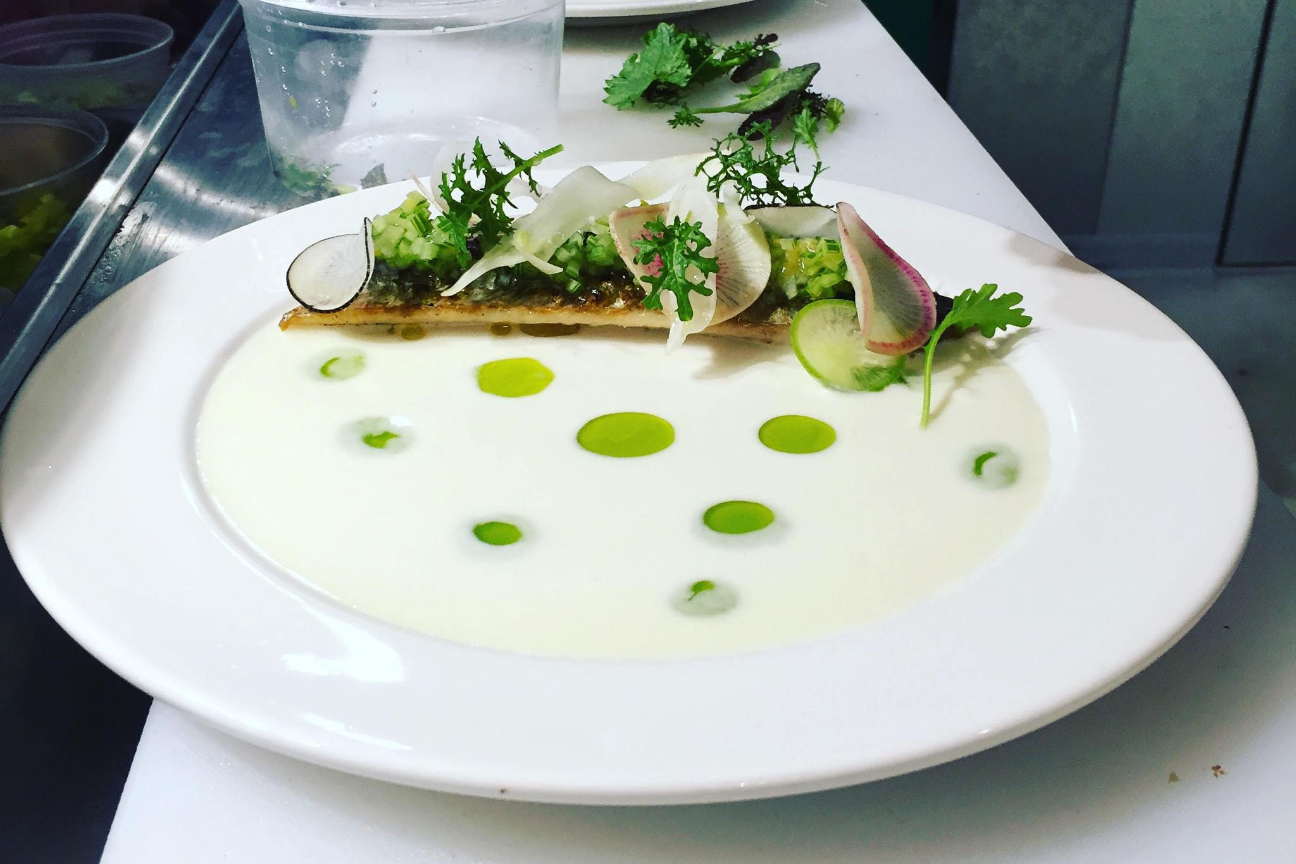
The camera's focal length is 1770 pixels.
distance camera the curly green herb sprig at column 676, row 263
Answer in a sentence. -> The camera is 41.7 cm from the curly green herb sprig at column 676, row 263.
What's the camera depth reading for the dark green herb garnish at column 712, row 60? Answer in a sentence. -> The depth is 60.2 cm.
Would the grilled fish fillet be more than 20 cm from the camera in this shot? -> yes
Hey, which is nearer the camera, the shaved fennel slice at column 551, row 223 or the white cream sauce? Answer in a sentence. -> The white cream sauce is closer.
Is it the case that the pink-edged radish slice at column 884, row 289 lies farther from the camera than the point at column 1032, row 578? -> yes
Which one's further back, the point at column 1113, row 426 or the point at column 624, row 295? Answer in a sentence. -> The point at column 624, row 295 is further away.
